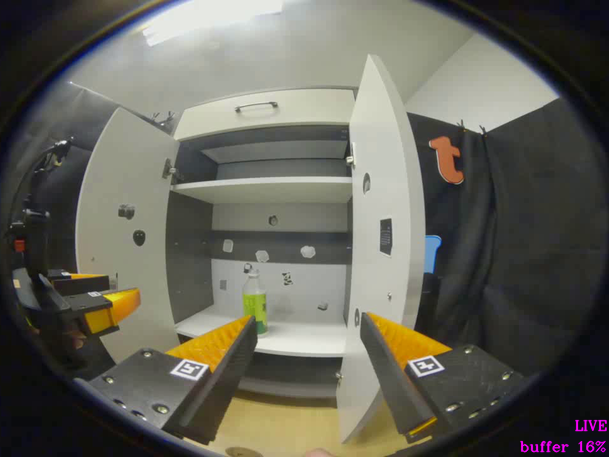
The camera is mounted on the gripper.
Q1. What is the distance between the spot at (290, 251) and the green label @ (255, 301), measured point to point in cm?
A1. ~26.4 cm

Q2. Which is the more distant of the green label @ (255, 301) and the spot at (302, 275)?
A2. the spot at (302, 275)

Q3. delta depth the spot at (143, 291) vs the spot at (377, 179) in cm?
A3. ~9.8 cm

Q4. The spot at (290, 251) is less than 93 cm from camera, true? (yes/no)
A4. yes

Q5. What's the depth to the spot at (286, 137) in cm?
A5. ~51.2 cm

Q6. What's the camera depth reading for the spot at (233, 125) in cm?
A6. ~44.0 cm

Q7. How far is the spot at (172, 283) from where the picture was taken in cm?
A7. ~47.2 cm

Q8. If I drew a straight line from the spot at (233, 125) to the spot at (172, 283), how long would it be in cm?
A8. ~51.2 cm

